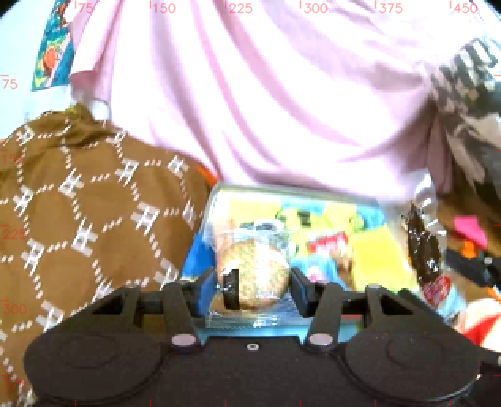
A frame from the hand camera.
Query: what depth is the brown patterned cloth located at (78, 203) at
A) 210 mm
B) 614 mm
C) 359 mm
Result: A
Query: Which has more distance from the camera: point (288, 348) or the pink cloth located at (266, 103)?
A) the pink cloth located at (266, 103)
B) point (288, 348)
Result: A
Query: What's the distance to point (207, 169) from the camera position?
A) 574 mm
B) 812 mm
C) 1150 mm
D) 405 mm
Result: D
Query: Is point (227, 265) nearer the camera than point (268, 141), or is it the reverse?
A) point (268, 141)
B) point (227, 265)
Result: B
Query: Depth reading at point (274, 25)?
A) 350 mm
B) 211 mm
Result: A
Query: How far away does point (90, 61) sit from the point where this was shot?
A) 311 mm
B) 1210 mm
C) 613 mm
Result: A
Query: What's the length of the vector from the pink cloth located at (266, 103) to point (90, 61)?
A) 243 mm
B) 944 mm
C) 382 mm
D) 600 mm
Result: C
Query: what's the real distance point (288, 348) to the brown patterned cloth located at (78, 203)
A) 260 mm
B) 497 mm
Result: A
